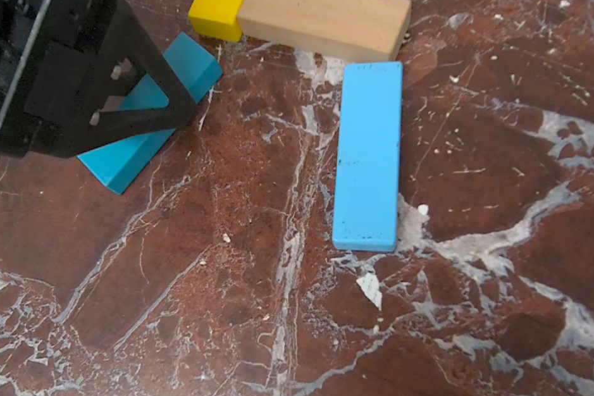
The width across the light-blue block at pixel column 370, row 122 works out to 3 centimeters.
